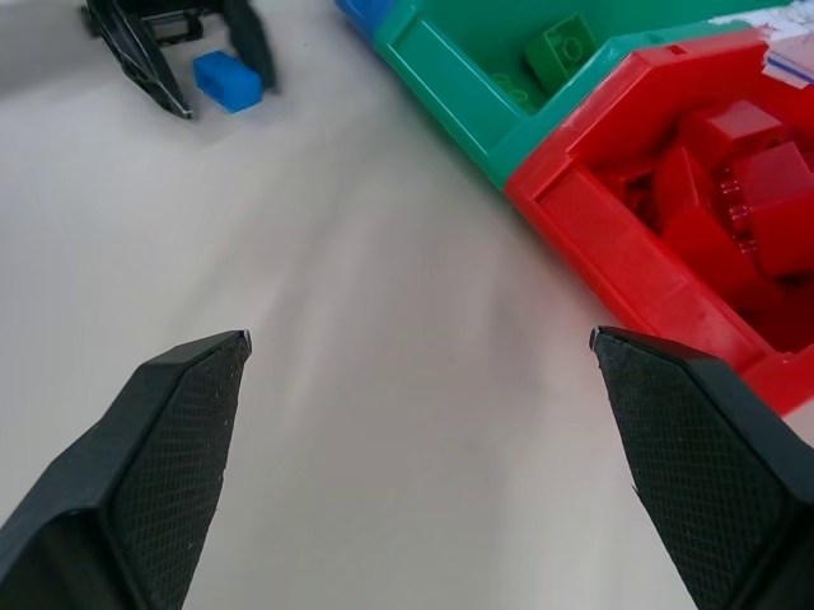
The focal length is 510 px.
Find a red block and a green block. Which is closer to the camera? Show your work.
Red block: pixel (719, 134), depth ≈ 19.4 cm
Green block: pixel (564, 47), depth ≈ 27.8 cm
Depths: 19.4 < 27.8
Answer: red block
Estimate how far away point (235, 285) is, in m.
0.209
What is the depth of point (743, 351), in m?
0.163
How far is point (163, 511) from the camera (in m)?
0.065
